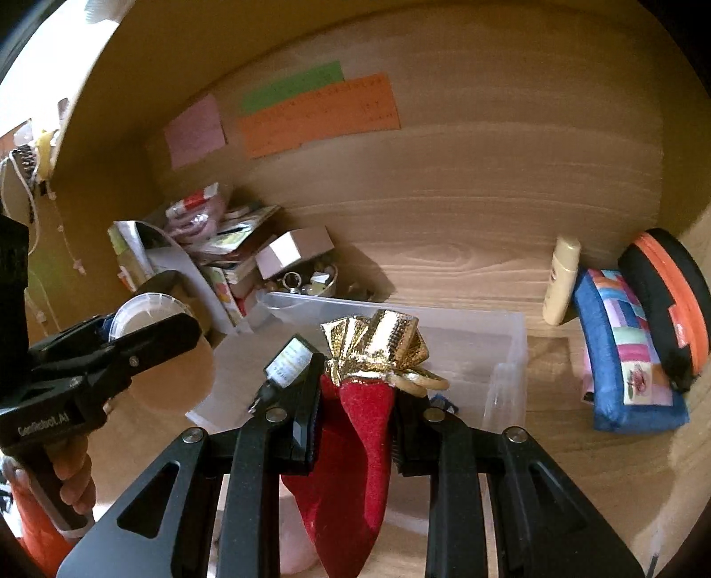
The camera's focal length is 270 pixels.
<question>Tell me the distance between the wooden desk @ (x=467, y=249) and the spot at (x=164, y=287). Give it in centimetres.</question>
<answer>38.3 cm</answer>
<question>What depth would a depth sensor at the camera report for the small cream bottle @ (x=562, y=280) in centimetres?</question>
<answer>21.7 cm</answer>
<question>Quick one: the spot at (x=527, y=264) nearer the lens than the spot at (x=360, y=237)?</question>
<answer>Yes</answer>
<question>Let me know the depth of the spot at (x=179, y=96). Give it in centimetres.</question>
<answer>25.6 cm</answer>
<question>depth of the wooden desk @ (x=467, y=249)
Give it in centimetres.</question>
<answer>29.5 cm</answer>
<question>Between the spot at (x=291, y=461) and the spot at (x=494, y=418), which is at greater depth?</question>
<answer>The spot at (x=494, y=418)</answer>
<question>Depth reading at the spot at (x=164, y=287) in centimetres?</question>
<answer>30.3 cm</answer>
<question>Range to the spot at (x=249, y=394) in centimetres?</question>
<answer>27.9 cm</answer>
